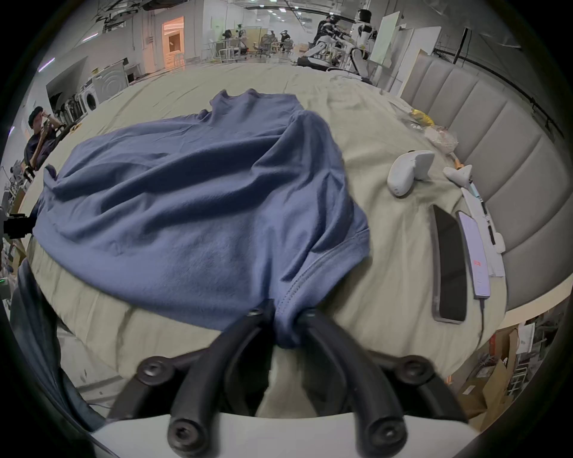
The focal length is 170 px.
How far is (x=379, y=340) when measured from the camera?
0.351 ft

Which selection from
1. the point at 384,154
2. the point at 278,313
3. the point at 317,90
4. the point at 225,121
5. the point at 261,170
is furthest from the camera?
the point at 317,90

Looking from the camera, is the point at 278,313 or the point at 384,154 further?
the point at 384,154

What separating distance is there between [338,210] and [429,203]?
0.618 ft

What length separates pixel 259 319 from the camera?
0.265 feet

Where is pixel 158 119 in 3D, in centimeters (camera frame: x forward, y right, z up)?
(21.5, -24.4, 20.9)

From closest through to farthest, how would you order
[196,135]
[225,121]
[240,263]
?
[240,263], [196,135], [225,121]

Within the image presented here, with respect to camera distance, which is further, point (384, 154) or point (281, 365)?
point (384, 154)

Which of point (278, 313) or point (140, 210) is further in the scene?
point (140, 210)

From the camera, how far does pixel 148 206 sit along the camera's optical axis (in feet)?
0.443

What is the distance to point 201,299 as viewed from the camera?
10.7 centimetres

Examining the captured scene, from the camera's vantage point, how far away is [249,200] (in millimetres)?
147

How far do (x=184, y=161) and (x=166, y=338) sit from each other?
16.2 cm

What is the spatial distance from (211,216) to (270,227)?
54 mm

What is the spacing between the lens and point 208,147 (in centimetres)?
14.7

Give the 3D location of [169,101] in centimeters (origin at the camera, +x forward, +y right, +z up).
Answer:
(25.9, -27.7, 30.1)

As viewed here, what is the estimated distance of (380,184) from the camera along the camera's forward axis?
191mm

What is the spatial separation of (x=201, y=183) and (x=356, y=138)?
240 millimetres

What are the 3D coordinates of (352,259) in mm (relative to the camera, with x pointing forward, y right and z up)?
(123, 51, -23)

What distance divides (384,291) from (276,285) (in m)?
0.096

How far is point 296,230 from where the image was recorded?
0.130 m

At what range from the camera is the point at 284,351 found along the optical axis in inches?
3.94

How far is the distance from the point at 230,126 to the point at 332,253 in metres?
0.209
